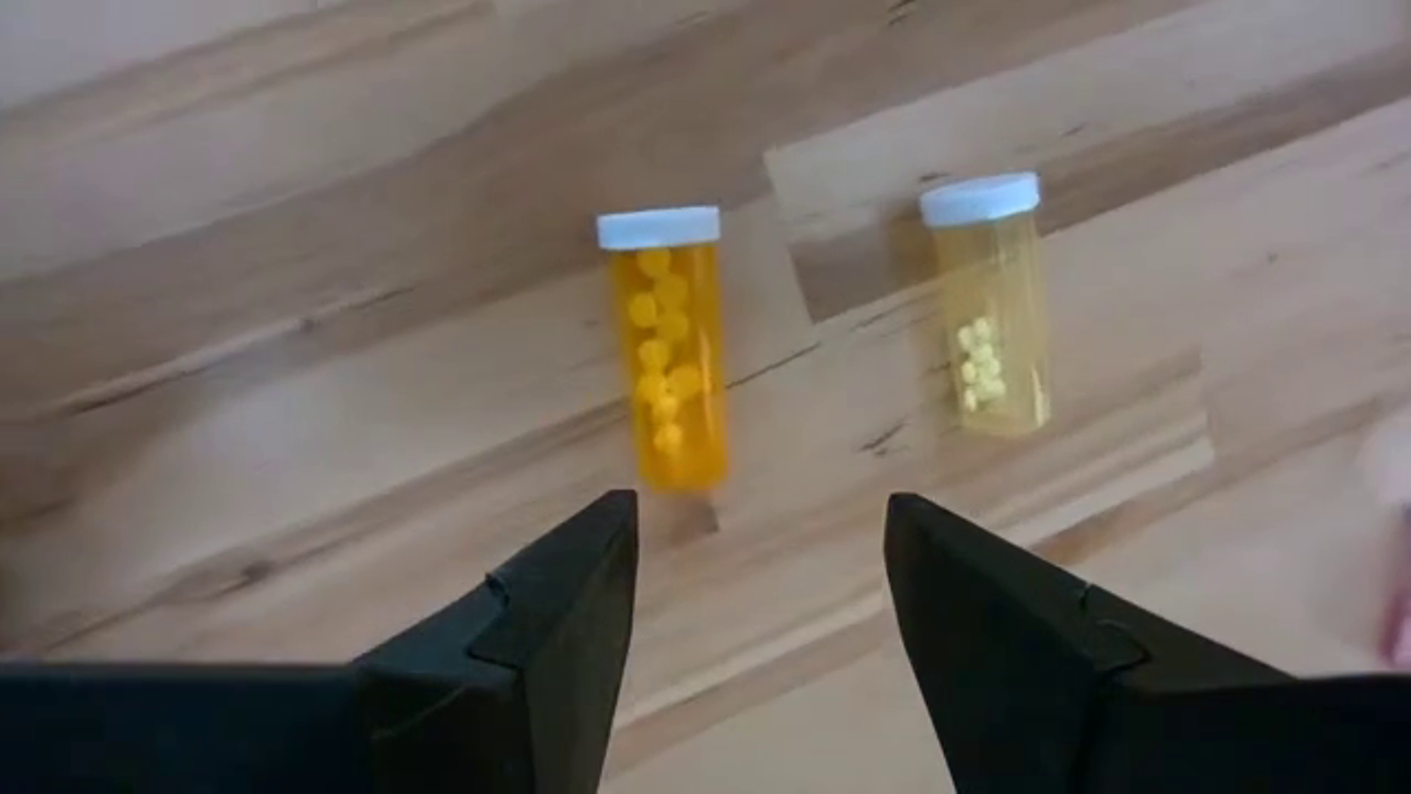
Operator: For the amber-yellow bottle near column 662, row 353 to end up at the paler yellow bottle near column 986, row 307, does it shift right or left?
Robot: right
Operator: Is the measured width of the amber-yellow bottle near column 662, row 353 above 4 centimeters? True or false?
Robot: false
